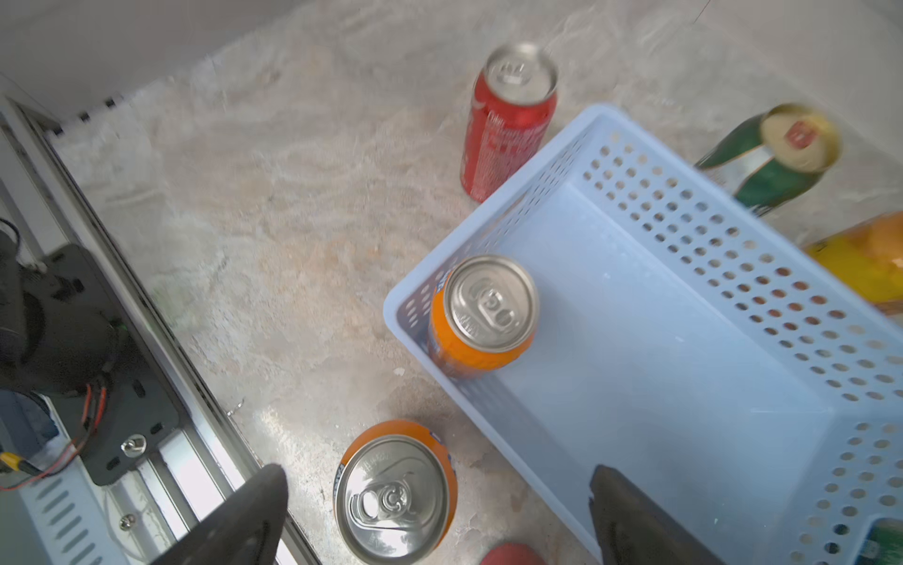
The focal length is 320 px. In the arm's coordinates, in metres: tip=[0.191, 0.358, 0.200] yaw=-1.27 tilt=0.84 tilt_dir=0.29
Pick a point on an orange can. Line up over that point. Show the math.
Orange can: at (484, 314)
Spot straight below the gripper: (436, 462)
Offset right in the image ≈ 0.025 m
Offset up in the image ≈ 0.070 m
Image right, in the arm's axes = (cos(yaw), sin(yaw)) = (cos(-1.27), sin(-1.27)) = (0.296, -0.955)
Image up, in the arm's axes = (-sin(yaw), cos(yaw)) = (0.955, 0.296)
Move = offset right · image right + offset up · image up = 0.025 · (0.296, -0.955) + 0.070 · (0.955, 0.296) = (0.074, -0.003) m
New position = tip + move = (0.191, 0.358) + (0.074, -0.003) = (0.265, 0.355) m
Length of the move = √(0.074² + (-0.003)²) = 0.074 m
Already lined up (within 0.02 m)? 0.074 ≥ 0.02, so no
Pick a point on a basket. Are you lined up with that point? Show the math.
Basket: at (710, 371)
Spot straight below the gripper: (436, 462)
Offset right in the image ≈ 0.248 m
Offset up in the image ≈ 0.063 m
Image right, in the arm's axes = (cos(yaw), sin(yaw)) = (cos(-1.27), sin(-1.27)) = (0.296, -0.955)
Image up, in the arm's axes = (-sin(yaw), cos(yaw)) = (0.955, 0.296)
Move = offset right · image right + offset up · image up = 0.248 · (0.296, -0.955) + 0.063 · (0.955, 0.296) = (0.134, -0.218) m
New position = tip + move = (0.191, 0.358) + (0.134, -0.218) = (0.325, 0.140) m
Length of the move = √(0.134² + (-0.218)²) = 0.256 m
Lined up (within 0.02 m)? 0.256 ≥ 0.02, so no
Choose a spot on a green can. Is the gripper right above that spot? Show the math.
Green can: at (772, 157)
Spot straight below the gripper: (436, 462)
Offset right in the image ≈ 0.232 m
Offset up in the image ≈ 0.182 m
Image right, in the arm's axes = (cos(yaw), sin(yaw)) = (cos(-1.27), sin(-1.27)) = (0.296, -0.955)
Image up, in the arm's axes = (-sin(yaw), cos(yaw)) = (0.955, 0.296)
Move = offset right · image right + offset up · image up = 0.232 · (0.296, -0.955) + 0.182 · (0.955, 0.296) = (0.242, -0.168) m
New position = tip + move = (0.191, 0.358) + (0.242, -0.168) = (0.433, 0.190) m
Length of the move = √(0.242² + (-0.168)²) = 0.295 m
Lined up (within 0.02 m)? 0.295 ≥ 0.02, so no
